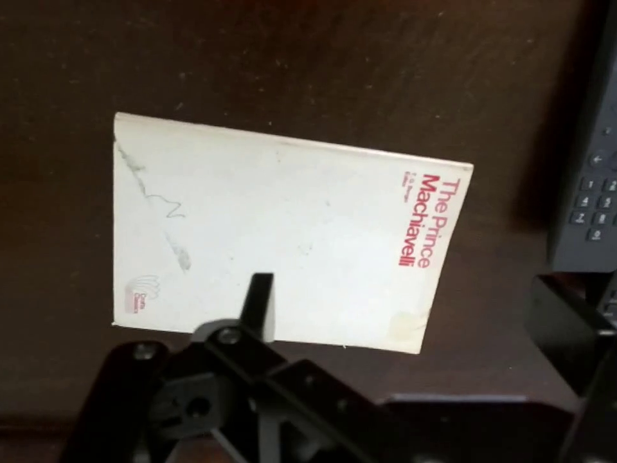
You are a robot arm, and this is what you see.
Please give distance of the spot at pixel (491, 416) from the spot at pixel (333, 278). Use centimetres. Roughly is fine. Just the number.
20

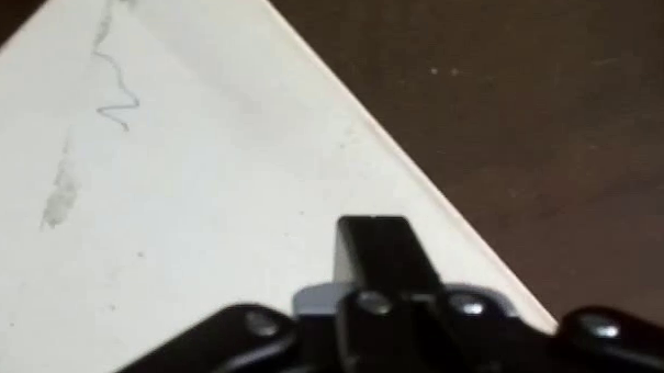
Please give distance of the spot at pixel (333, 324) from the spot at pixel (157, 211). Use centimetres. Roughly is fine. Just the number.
10

